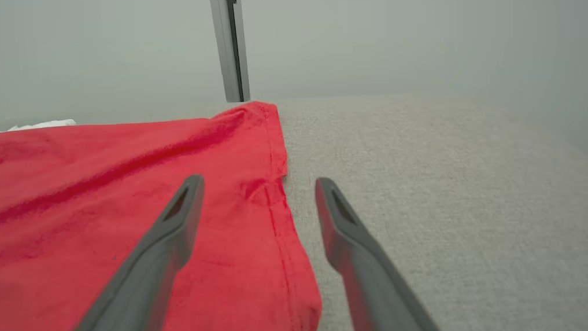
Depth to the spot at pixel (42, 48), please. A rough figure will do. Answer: 617 millimetres
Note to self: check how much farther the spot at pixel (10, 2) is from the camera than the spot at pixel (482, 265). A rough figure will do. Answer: 369 millimetres
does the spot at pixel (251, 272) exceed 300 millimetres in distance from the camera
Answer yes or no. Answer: No
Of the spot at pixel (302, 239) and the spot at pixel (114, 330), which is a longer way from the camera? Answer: The spot at pixel (302, 239)
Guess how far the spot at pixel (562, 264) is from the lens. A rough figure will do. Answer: 188 millimetres
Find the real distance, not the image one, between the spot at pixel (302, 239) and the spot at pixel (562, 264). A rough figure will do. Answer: 166 millimetres
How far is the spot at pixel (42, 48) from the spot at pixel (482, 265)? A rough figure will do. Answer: 923 millimetres
